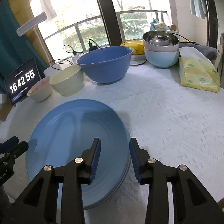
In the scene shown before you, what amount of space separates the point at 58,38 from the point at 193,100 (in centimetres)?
216.9

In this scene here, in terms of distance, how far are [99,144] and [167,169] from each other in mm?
72

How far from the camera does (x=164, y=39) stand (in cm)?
25.6

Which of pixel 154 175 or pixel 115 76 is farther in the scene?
pixel 115 76

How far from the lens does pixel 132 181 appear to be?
124mm

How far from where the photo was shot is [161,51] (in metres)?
0.237

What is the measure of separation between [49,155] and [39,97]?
0.818 feet

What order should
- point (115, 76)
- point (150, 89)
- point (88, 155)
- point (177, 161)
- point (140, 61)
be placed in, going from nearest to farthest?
1. point (88, 155)
2. point (177, 161)
3. point (150, 89)
4. point (115, 76)
5. point (140, 61)

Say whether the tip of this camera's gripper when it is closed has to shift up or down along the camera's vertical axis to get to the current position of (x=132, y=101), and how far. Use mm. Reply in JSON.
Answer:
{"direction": "up", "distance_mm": 59}

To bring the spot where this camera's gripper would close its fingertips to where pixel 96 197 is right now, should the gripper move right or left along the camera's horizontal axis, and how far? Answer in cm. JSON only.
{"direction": "left", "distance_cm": 2.3}

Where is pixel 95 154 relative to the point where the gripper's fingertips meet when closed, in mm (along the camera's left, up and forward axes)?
(20, -2, -38)

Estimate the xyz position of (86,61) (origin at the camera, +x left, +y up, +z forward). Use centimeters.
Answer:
(8.2, 16.2, 30.7)

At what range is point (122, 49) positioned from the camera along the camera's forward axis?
0.968ft

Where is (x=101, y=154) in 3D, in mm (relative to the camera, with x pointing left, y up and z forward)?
(15, -64, 152)

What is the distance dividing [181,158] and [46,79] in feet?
1.646

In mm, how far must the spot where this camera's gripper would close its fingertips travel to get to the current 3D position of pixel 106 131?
46

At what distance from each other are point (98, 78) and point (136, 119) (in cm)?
15.2

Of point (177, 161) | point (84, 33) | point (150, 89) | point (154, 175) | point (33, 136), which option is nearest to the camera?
point (154, 175)

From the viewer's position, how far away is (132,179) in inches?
4.96

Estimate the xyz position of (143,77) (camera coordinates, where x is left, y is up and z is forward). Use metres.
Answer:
(-0.090, 0.099, 0.285)

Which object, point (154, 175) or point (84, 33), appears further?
point (84, 33)

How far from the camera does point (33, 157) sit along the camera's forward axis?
0.149 metres

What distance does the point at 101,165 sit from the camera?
0.140 meters

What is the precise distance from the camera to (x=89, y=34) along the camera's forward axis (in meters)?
1.497

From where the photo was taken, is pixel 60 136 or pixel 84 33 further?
pixel 84 33

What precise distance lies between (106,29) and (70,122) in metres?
0.525

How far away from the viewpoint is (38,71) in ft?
1.363
